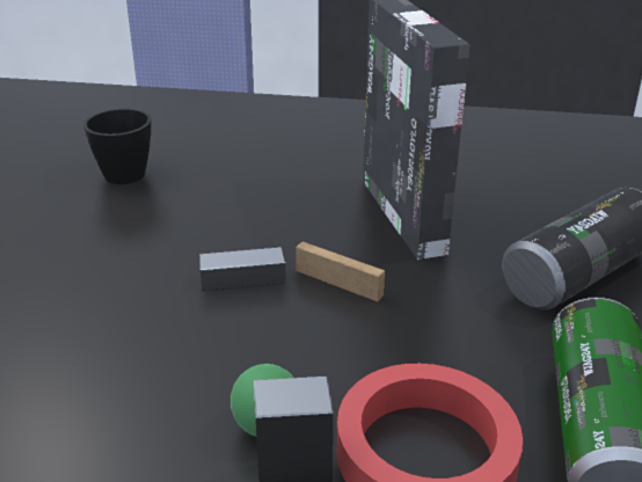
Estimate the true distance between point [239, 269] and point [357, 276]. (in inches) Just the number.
4

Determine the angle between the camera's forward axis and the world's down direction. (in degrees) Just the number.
57

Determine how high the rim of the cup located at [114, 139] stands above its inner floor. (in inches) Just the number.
2

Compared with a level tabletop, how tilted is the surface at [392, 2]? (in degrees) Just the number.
0

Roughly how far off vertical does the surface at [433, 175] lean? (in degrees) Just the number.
0

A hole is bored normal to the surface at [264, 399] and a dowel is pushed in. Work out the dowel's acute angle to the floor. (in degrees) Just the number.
90

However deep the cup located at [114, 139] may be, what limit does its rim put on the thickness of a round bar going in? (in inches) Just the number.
2

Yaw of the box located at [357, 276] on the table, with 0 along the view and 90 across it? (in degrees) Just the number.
58

